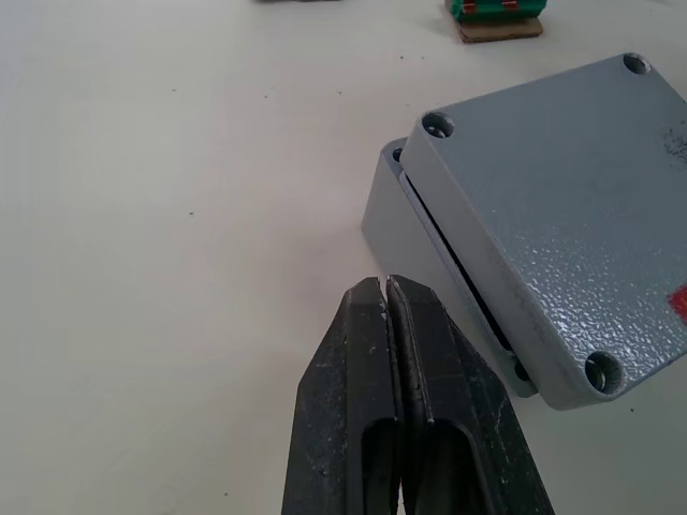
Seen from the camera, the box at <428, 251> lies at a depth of 11.0cm.
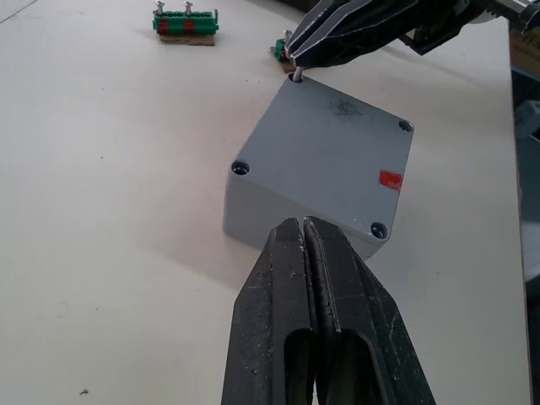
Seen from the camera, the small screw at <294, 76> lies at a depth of 16.9cm.
